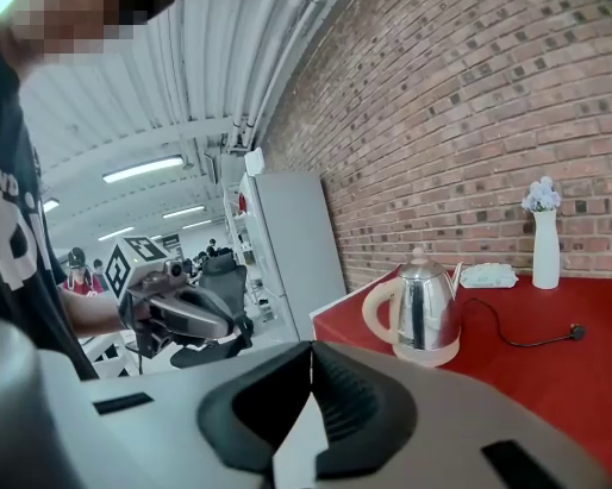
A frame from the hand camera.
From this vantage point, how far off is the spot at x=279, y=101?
1704 millimeters

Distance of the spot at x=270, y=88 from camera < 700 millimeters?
no

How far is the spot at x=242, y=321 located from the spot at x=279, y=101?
2197 millimeters

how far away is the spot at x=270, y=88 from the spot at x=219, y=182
2843 millimeters

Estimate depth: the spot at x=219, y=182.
3773 millimeters

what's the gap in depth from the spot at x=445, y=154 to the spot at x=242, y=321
573 millimeters

